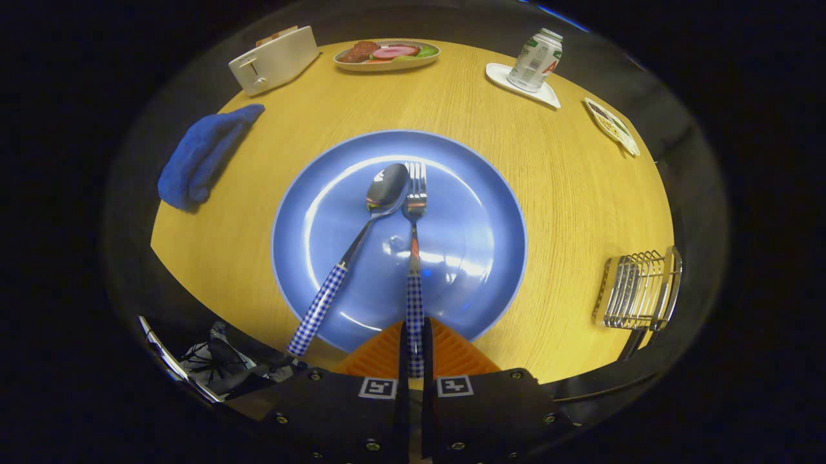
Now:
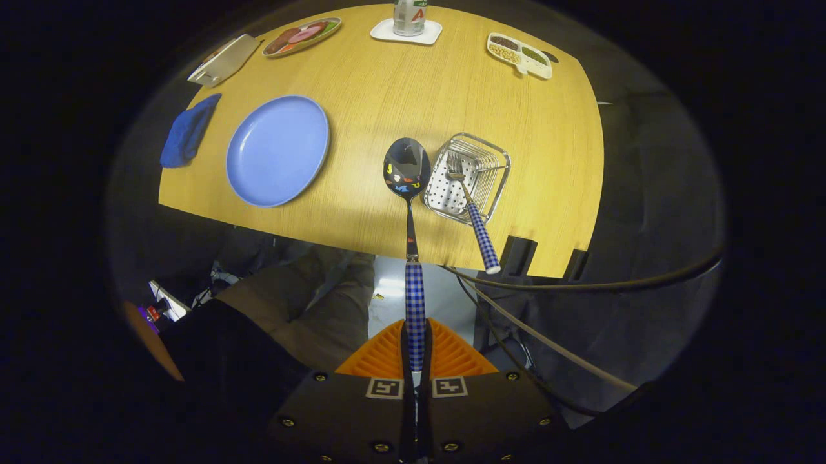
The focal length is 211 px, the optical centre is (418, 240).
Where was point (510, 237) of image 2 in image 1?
[636, 328]
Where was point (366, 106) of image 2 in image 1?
[540, 181]
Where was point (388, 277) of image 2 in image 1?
hidden
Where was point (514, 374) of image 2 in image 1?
on the gripper
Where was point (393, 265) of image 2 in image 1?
hidden
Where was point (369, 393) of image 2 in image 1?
on the gripper
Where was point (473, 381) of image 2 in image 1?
on the gripper
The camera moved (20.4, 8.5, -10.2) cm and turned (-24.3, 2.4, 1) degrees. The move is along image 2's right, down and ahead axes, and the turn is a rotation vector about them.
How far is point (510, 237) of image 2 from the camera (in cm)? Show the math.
In image 1: (636, 328)
Lens distortion: too large to triangulate
Estimated depth ≈ 33.2 cm
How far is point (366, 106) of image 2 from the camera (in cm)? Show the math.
In image 1: (540, 181)
Lens distortion: too large to triangulate
Estimated depth ≈ 25.5 cm
